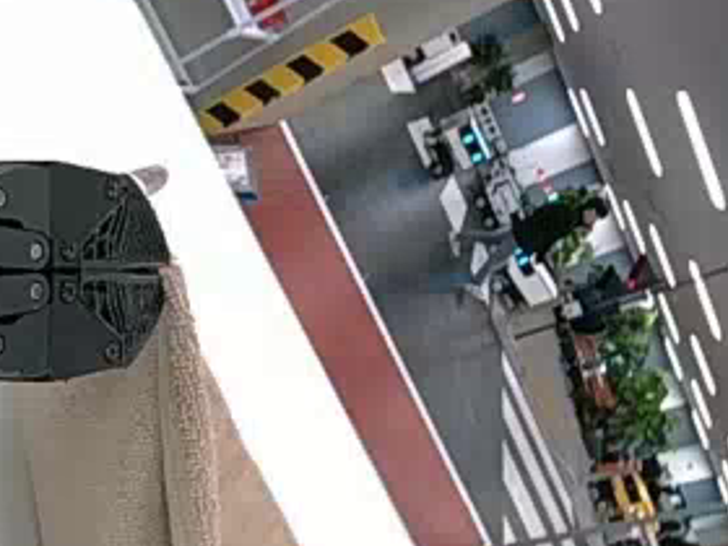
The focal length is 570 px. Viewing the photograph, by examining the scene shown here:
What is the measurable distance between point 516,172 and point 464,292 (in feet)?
16.72

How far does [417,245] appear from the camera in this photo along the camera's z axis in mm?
4781

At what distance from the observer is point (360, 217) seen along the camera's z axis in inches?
145.58

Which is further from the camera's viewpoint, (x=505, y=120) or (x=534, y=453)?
(x=505, y=120)

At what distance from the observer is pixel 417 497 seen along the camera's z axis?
2.90 meters

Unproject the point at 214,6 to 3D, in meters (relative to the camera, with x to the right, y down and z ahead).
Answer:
(-0.542, -0.968, 2.021)

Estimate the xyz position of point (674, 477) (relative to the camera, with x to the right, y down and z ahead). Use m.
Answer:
(5.016, 3.299, 9.102)

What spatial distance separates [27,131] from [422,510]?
2913 mm

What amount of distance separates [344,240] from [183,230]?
2820 mm

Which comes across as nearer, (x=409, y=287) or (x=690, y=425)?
(x=409, y=287)

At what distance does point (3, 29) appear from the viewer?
1.256 feet

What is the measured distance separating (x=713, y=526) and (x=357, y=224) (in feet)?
25.17

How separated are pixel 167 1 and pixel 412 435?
2.42m

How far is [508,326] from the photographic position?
7.12m

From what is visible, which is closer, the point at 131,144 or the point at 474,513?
the point at 131,144

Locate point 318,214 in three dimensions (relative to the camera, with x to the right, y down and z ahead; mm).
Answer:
(-251, -323, 3105)

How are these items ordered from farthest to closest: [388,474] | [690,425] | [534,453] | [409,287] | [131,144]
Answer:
1. [690,425]
2. [534,453]
3. [409,287]
4. [388,474]
5. [131,144]

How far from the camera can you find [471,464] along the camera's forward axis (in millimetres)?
3870

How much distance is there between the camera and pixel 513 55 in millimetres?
10243

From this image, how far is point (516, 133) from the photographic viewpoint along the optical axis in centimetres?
1003.7

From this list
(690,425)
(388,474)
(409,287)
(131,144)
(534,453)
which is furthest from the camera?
(690,425)

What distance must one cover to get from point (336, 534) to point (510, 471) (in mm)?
4629

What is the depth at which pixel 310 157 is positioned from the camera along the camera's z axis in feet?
10.87
